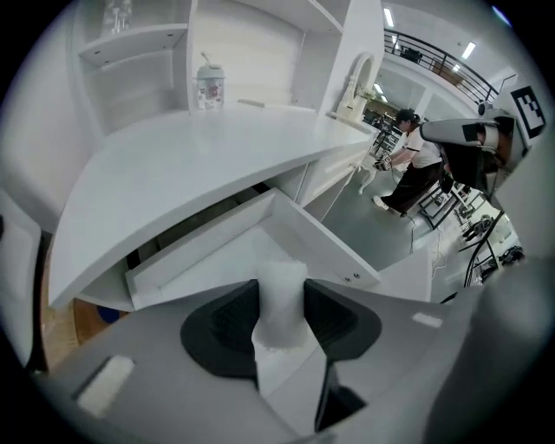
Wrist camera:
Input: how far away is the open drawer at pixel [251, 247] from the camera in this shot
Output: 28.3 cm
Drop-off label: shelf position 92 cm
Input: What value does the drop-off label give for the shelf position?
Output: The label gives a shelf position of 92 cm.
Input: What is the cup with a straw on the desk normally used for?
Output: It is normally used for holding a drink and sipping it through the straw.
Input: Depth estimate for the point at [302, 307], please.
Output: 8.7 cm
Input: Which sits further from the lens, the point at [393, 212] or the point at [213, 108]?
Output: The point at [393, 212]
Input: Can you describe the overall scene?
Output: A gripper holds a whitish object in front of white furniture with shelves, a worktop and a pulled-out drawer. To the right, someone in a light top and dark bottoms stands in a large room with equipment around. A railing runs along an upper level in the background.
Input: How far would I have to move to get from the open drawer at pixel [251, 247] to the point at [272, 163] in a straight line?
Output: 19.9 cm
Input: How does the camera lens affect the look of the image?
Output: The wide-angle lens bends straight edges into curves and leaves the corners dark.
